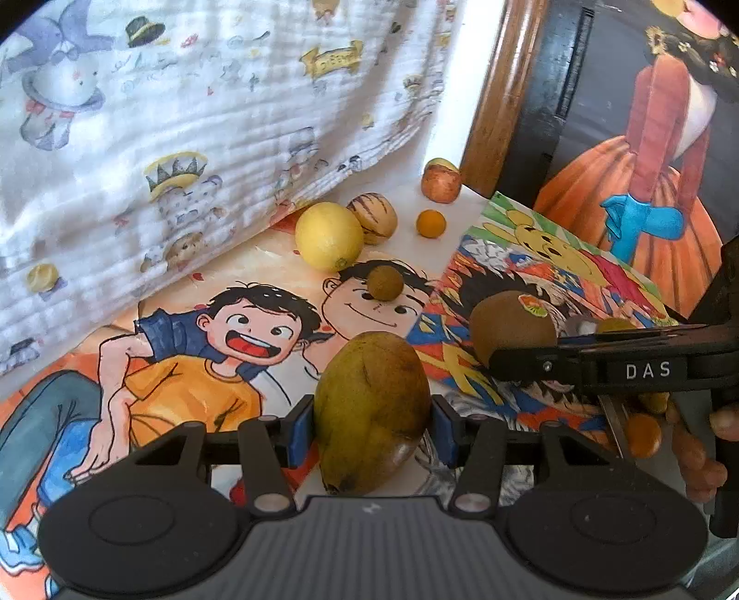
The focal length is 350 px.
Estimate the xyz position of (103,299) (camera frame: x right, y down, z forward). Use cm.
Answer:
(-12.7, -1.0, 12.5)

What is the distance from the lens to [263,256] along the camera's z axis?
0.863ft

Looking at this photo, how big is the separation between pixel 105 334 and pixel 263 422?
0.14 metres

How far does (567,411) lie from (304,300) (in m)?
0.20

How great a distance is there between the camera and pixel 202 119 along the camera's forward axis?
5.05 inches

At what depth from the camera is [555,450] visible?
74 mm

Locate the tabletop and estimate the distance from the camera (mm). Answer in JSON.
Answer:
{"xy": [457, 208], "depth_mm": 503}

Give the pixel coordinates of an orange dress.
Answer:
(646, 153)

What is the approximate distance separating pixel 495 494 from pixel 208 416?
140mm

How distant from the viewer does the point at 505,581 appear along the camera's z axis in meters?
0.04

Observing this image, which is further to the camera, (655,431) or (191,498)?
(655,431)

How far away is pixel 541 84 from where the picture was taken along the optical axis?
1.899 ft

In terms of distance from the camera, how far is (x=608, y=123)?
0.56 m

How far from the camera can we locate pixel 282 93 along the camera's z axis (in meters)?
0.17

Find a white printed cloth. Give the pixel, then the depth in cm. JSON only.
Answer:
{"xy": [185, 115], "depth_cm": 11.9}

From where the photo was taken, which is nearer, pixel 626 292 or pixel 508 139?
pixel 626 292

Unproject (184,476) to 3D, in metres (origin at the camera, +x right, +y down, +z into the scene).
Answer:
(-0.042, 0.035, 0.062)

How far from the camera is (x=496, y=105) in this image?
485 millimetres

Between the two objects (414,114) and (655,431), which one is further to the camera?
(414,114)

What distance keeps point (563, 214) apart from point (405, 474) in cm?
80.6
